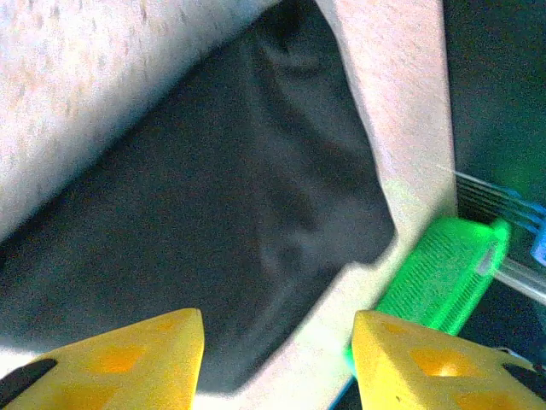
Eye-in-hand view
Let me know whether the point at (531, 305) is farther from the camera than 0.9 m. no
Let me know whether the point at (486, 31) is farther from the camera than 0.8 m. no
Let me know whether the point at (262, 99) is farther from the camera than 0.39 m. no
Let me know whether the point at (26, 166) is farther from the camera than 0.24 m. no
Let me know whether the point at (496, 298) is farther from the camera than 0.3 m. yes
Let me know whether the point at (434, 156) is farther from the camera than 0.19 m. yes
